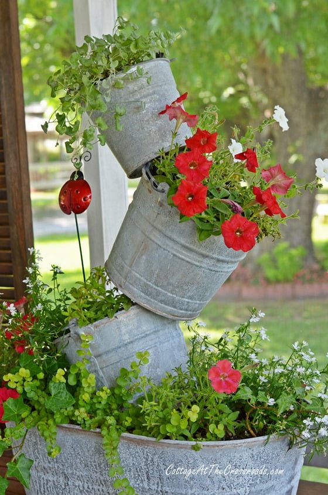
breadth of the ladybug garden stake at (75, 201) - 0.2 feet
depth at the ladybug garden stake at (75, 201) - 6.3 feet
